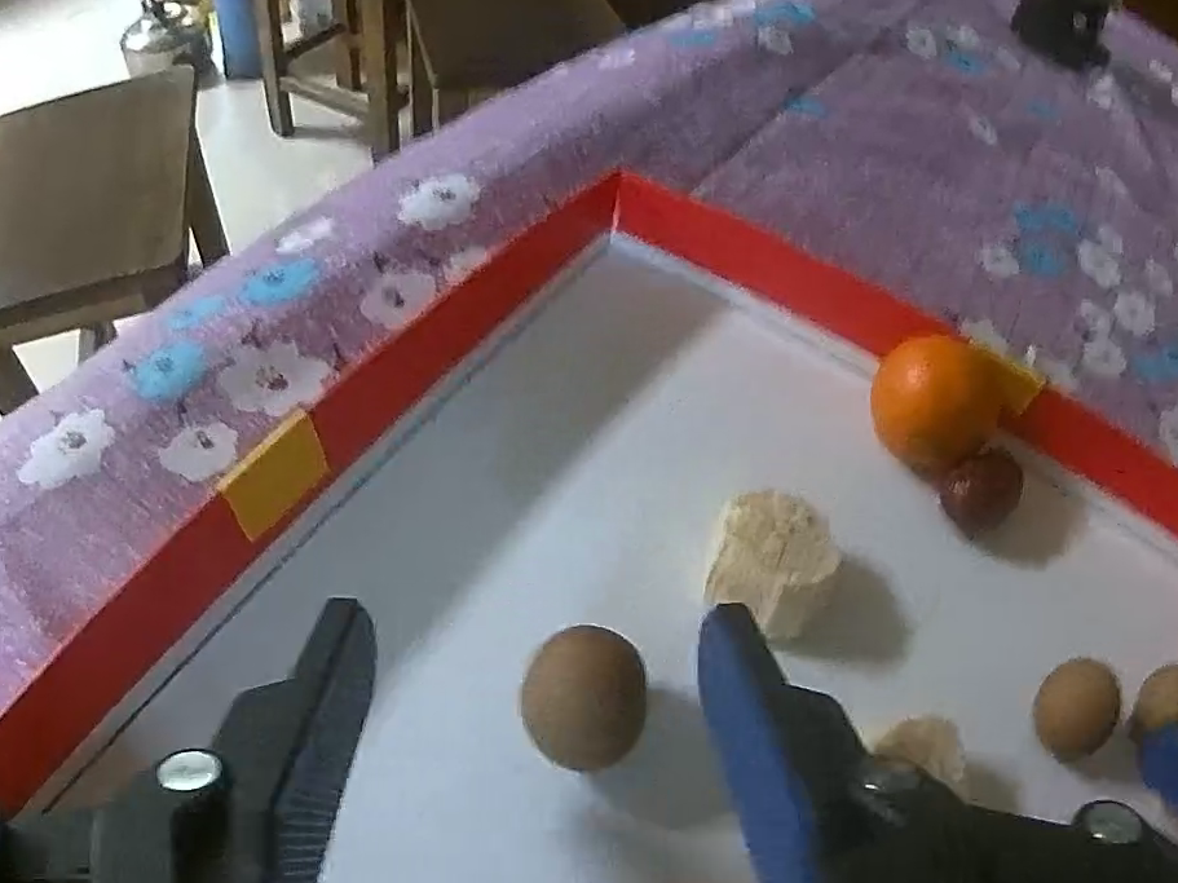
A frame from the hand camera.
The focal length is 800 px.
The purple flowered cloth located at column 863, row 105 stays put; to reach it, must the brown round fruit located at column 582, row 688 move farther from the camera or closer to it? farther
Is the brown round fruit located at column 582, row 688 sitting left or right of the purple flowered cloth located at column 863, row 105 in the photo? left
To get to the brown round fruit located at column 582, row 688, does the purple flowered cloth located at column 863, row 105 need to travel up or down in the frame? down
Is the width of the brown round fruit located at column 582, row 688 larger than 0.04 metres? no
